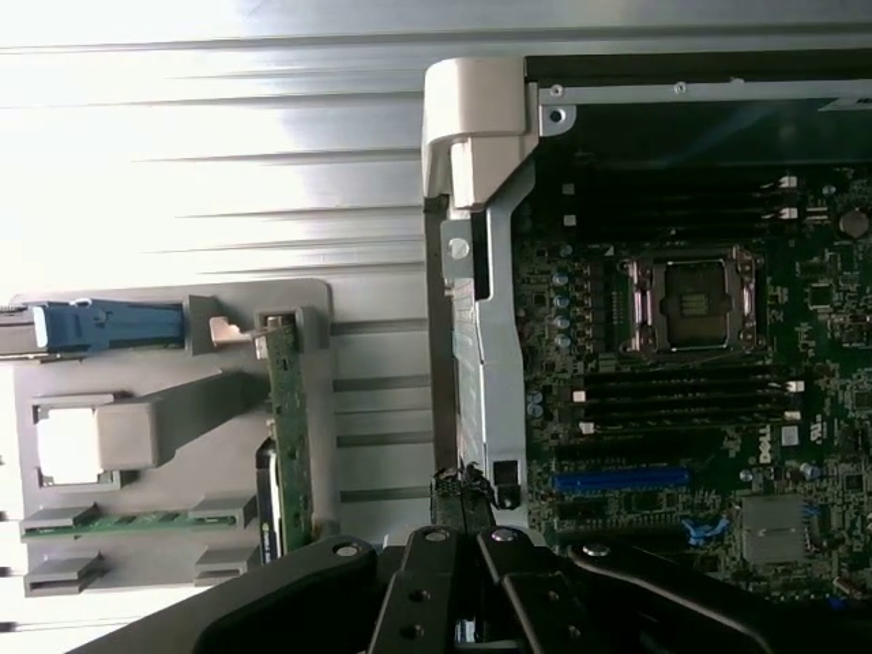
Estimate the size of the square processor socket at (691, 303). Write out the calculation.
Physical size ≈ 8.5 cm
Edges: (631, 308), (755, 299)
Apparent size = √((755 - 631)² + (308 - 299)²) = 124 px
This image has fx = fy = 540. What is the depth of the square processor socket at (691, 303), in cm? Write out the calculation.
Distance from the camera = focal length · physical size / apparent size = 540 · 8.5 / 124 = 37.0 cm
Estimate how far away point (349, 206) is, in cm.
37.3
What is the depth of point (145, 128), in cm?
36.7
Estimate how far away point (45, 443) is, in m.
0.35
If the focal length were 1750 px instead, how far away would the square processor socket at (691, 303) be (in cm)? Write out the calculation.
Distance from the camera = focal length · physical size / apparent size = 1750 · 8.5 / 124 = 120.0 cm
